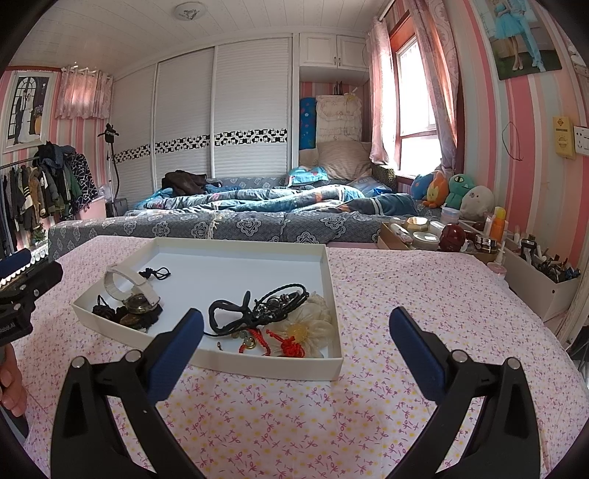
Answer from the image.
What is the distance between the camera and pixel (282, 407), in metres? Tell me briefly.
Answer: Relative to the camera, pixel (282, 407) sits at a depth of 0.147 metres.
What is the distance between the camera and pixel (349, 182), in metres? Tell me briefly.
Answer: Relative to the camera, pixel (349, 182) sits at a depth of 2.226 metres.
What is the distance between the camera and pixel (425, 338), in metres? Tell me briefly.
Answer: Relative to the camera, pixel (425, 338) sits at a depth of 0.070 metres.
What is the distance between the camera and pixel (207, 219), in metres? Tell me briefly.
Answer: Relative to the camera, pixel (207, 219) sits at a depth of 0.756 metres.
